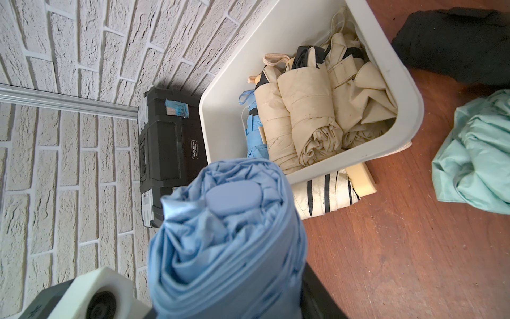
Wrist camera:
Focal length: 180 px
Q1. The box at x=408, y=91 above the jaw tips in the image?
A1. yes

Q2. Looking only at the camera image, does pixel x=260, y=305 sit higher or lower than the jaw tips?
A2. lower

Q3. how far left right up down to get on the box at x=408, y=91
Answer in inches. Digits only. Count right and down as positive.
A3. (4.7, -2.7)

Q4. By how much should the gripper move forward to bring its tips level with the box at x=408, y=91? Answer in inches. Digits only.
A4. 3.0

